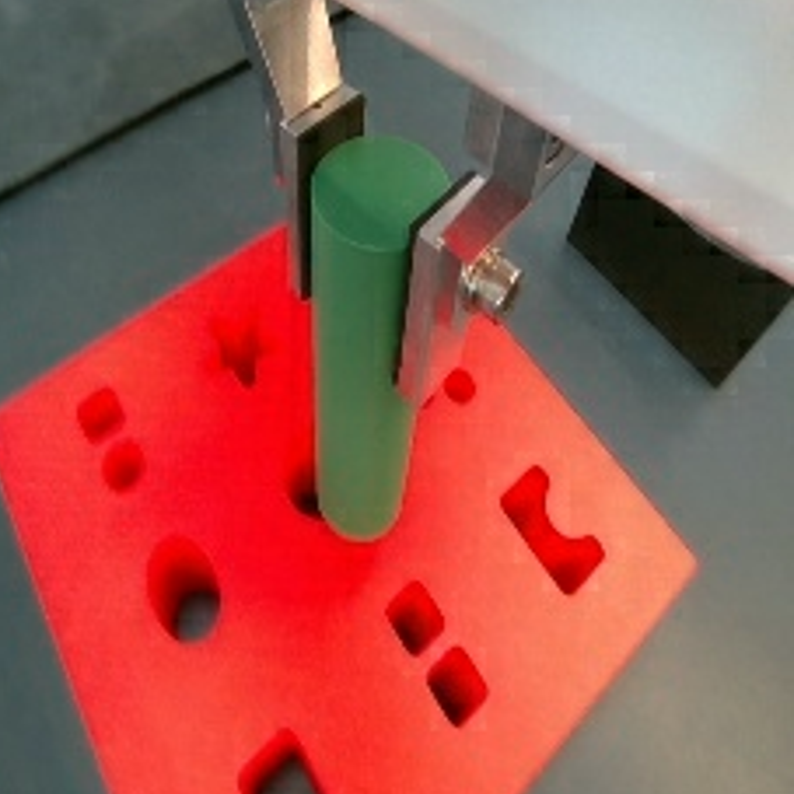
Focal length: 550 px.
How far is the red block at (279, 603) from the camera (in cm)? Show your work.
Real size ≈ 22.5 cm
Opposite edges: (90, 730), (570, 410)
Size in the image = √((570 - 90)² + (730 - 410)²) = 577 px
Depth = focal length × real size / size in the image = 550 × 22.5 / 577 = 21.4 cm
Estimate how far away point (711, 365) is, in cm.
32.3
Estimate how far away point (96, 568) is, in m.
0.221
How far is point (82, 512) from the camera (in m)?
0.230
